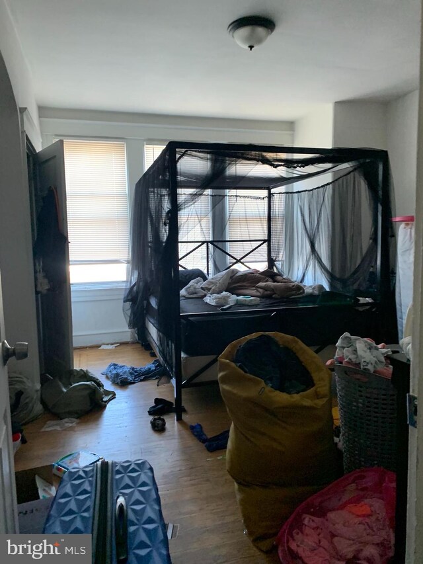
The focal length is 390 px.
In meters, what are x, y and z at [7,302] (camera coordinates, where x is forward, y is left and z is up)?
(2.75, 1.43, -0.14)

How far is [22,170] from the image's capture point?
2699 millimetres

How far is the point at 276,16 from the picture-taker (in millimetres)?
2496

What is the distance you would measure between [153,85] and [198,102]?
2.19 feet

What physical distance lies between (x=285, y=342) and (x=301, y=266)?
2414mm

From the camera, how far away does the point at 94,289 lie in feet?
15.0

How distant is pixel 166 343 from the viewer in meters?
3.06

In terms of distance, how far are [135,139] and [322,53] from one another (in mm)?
2355

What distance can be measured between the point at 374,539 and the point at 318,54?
3.15 metres

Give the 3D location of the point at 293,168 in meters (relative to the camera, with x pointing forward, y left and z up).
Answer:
(3.00, -0.63, 0.87)

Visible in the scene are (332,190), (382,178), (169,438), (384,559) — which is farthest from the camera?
(332,190)

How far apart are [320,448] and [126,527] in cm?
85

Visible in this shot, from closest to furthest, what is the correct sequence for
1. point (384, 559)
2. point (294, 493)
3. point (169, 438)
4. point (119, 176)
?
point (384, 559) < point (294, 493) < point (169, 438) < point (119, 176)

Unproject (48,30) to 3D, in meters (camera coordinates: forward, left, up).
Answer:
(2.65, 1.10, 1.70)

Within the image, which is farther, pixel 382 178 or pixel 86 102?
pixel 86 102

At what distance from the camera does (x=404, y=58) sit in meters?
3.10

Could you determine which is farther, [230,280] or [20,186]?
[230,280]

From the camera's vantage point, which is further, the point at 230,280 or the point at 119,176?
the point at 119,176

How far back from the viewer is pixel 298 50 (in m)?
2.96

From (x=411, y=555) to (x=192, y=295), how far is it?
10.1 feet

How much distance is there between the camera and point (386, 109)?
13.9 ft

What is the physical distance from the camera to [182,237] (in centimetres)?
317

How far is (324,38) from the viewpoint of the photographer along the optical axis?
278cm
